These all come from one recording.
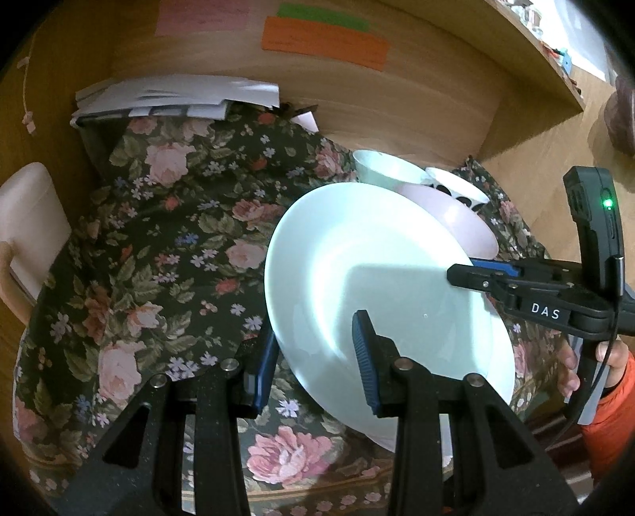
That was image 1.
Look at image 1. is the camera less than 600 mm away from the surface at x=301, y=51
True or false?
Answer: True.
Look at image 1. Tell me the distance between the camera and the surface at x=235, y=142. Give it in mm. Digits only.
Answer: 254
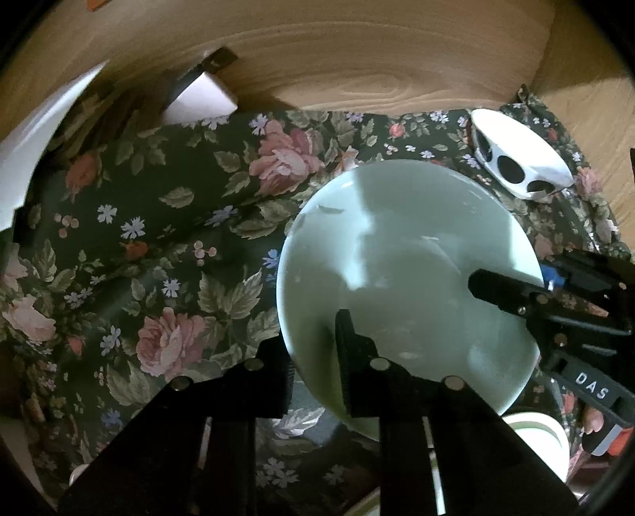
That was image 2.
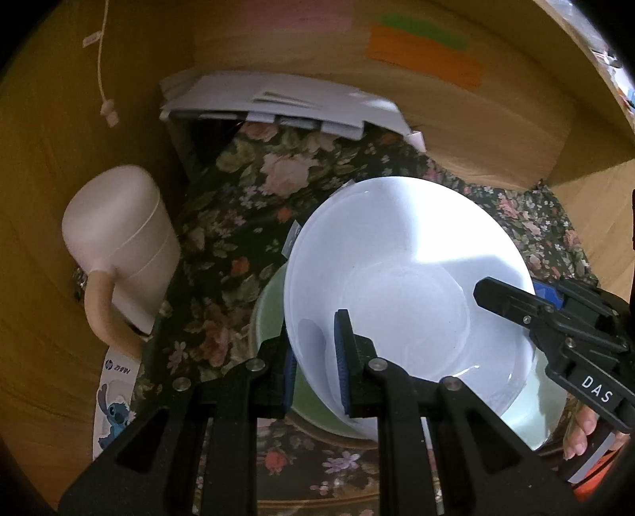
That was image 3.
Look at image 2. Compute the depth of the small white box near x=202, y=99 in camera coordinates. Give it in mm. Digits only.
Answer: 106
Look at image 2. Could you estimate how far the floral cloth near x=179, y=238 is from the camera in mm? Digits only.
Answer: 144
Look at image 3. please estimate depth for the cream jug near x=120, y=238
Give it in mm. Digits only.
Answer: 106
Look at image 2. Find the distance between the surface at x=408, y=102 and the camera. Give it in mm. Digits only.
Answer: 223
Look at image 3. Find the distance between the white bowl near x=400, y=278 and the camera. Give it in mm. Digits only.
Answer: 149
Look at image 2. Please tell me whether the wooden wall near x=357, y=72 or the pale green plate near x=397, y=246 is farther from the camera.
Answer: wooden wall
